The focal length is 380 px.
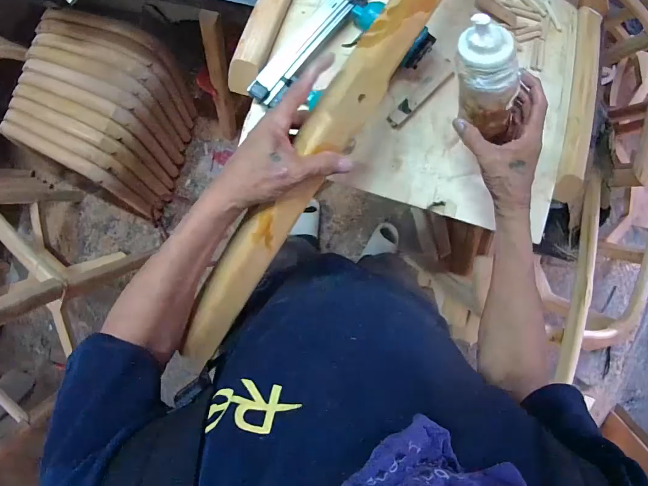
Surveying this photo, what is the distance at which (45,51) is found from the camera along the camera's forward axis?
2.589ft

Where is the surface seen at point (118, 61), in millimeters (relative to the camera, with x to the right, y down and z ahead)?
(-563, -466, 813)

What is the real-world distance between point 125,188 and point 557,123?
1.076 m

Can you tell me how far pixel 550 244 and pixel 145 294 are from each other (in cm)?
88.8

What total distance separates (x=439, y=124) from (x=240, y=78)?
294mm

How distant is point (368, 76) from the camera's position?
36.4 cm

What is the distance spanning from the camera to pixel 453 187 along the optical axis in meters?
0.518

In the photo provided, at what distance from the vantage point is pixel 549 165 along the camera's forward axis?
51.9 cm

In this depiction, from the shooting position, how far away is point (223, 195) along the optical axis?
35.2cm

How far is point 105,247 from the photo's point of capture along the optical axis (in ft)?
4.445

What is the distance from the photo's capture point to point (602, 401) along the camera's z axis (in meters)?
1.434

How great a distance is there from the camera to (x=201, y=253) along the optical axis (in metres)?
0.364

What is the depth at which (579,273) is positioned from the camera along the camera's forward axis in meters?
0.723

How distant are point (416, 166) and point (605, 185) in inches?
26.32

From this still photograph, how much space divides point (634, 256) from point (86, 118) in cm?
163.2

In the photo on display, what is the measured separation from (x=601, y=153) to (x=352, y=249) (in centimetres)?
88.8

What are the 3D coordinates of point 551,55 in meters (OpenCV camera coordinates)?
(0.382, -0.303, 0.486)

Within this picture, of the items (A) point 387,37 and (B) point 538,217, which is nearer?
(A) point 387,37

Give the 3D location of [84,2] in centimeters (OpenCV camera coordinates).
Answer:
(-70.1, -64.9, 74.1)
